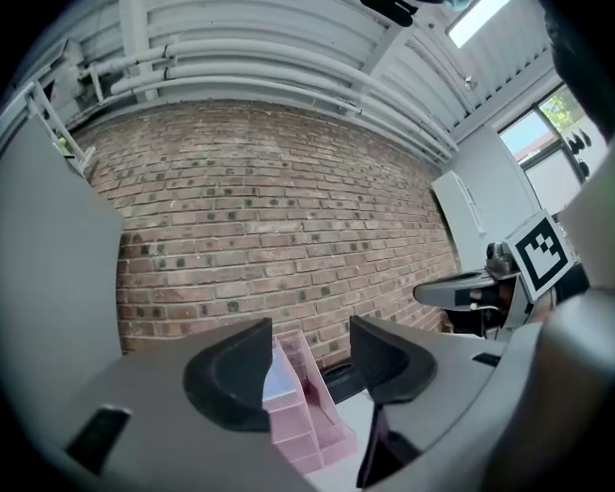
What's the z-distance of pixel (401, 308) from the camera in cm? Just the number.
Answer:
72.3
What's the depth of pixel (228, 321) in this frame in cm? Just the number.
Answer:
46.2
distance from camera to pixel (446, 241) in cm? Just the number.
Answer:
113.4
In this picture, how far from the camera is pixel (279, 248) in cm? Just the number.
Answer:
60.0
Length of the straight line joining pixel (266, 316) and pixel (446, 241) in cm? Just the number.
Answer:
162.6
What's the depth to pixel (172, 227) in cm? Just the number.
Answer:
47.5
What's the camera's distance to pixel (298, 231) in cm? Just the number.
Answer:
64.9
